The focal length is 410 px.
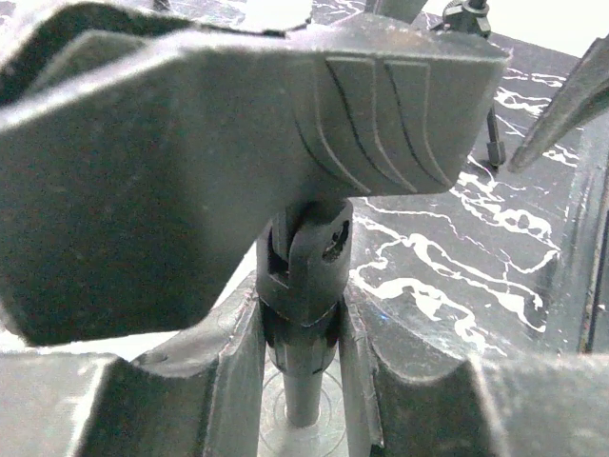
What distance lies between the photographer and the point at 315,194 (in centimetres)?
8.0

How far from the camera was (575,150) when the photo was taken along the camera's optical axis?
382 mm

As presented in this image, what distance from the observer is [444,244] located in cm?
31.8

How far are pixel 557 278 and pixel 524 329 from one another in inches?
2.17

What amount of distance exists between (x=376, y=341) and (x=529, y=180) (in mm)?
336

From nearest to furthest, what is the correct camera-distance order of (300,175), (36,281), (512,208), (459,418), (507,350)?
(459,418) → (36,281) → (300,175) → (507,350) → (512,208)

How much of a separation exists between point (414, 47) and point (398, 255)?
0.25 meters

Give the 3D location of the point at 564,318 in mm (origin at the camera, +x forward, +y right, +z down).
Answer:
(288, 186, 64)

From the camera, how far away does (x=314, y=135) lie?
0.233ft

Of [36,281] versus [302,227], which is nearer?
[36,281]

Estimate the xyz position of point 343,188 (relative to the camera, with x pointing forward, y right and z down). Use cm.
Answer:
(8.1, 0.8, -0.8)

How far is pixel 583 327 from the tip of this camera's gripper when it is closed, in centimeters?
24.7

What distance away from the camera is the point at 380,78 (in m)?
0.07

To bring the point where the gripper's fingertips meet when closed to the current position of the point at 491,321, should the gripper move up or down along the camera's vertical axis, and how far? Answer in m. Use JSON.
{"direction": "down", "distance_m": 0.045}

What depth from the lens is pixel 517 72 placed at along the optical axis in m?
0.45

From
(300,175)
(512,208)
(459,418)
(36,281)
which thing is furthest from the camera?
(512,208)

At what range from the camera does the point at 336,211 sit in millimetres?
92

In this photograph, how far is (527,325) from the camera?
0.925 ft

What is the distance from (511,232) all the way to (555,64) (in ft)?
0.86

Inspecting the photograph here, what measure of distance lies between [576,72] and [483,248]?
0.636 feet

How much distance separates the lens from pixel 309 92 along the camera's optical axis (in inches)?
2.58

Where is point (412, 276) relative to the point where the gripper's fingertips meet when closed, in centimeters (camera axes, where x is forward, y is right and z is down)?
(15.1, 8.0, 1.6)

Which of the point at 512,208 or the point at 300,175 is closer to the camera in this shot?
the point at 300,175

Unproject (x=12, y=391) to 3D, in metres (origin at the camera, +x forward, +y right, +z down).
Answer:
(0.032, -0.023, 0.013)

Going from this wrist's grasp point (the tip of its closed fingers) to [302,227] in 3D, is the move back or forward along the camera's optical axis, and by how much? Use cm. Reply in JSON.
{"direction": "back", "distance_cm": 5.8}
